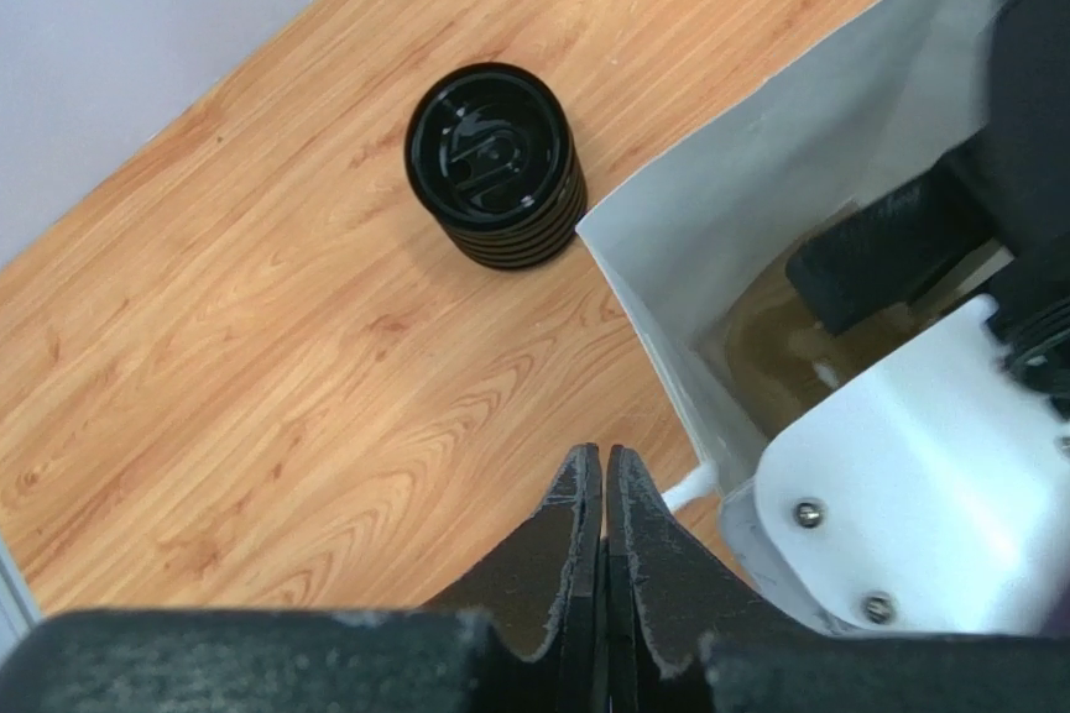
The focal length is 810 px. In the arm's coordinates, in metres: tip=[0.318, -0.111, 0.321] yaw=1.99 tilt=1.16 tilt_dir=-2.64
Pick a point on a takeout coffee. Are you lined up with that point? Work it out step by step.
Takeout coffee: at (494, 163)
Going straight down, the gripper lands at: (721, 554)
Gap right in the picture ≈ -0.110 m
Gap up in the picture ≈ 0.203 m
Picture right, in the arm's axes = (cos(yaw), sin(yaw)) = (cos(1.99), sin(1.99)) = (-0.407, 0.913)
Picture up, in the arm's axes = (-sin(yaw), cos(yaw)) = (-0.913, -0.407)
Move = gap right × picture right + gap up × picture up = -0.110 × (-0.407, 0.913) + 0.203 × (-0.913, -0.407) = (-0.141, -0.183) m
New position = tip + move = (0.318, -0.111) + (-0.141, -0.183) = (0.177, -0.294) m
Length of the move = √((-0.141)² + (-0.183)²) = 0.231 m
Lined up (within 0.02 m)? 0.231 ≥ 0.02, so no
